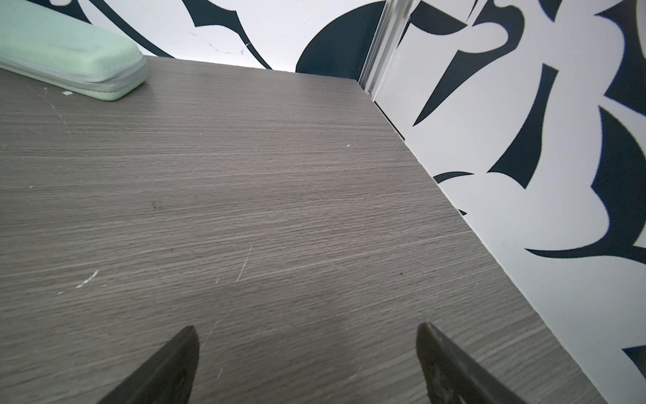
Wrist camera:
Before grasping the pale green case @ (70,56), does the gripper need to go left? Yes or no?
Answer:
Yes
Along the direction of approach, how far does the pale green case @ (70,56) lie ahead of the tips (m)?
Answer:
Roughly 0.19 meters
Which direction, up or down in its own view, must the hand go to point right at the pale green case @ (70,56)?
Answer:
Up
